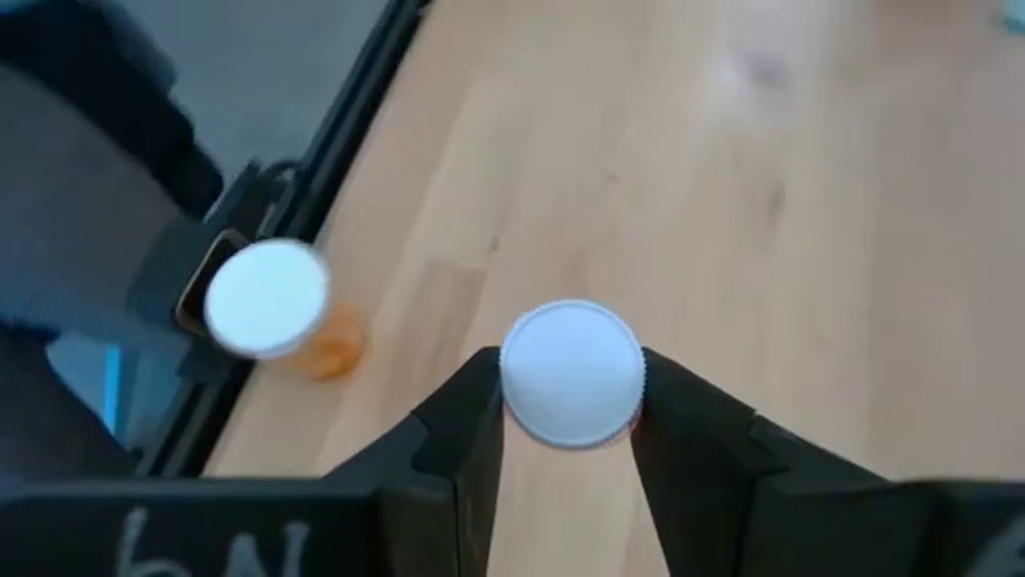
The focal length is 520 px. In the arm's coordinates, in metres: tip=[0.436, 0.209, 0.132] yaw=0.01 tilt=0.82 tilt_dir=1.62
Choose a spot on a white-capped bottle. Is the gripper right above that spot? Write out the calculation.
White-capped bottle: pixel (572, 369)
Spot straight below the gripper: (561, 371)
Gap right in the image ≈ 0.001 m
Gap up in the image ≈ -0.005 m
Image right, in the arm's axes = (cos(yaw), sin(yaw)) = (cos(0.01), sin(0.01)) = (1.000, 0.010)
Image up, in the arm's axes = (-sin(yaw), cos(yaw)) = (-0.010, 1.000)
Move = gap right · image right + gap up · image up = 0.001 · (1.000, 0.010) + (-0.005) · (-0.010, 1.000) = (0.001, -0.005) m
Goal = tip + move = (0.436, 0.209) + (0.001, -0.005) = (0.437, 0.204) m
Length of the move = √(0.001² + (-0.005)²) = 0.005 m
Lined up (within 0.02 m)? 0.005 < 0.02, so yes
